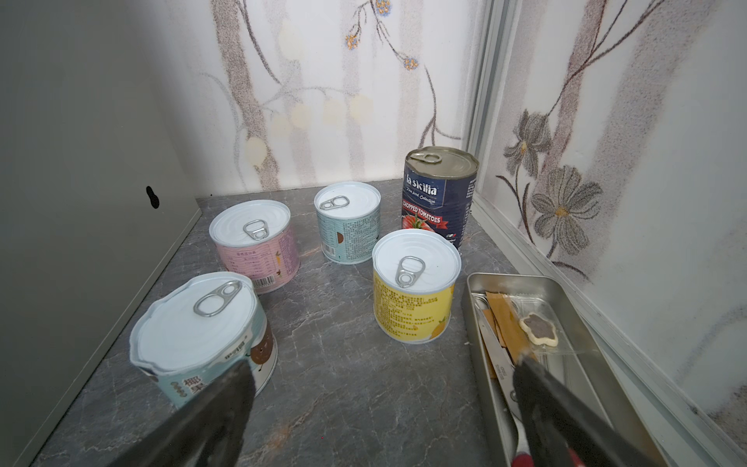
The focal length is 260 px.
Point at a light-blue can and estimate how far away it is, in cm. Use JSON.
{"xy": [346, 203], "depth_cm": 29.4}
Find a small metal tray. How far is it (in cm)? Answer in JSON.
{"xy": [579, 368], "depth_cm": 21.0}
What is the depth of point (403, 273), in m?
0.212
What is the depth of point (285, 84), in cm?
41.8
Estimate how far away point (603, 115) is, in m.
0.281
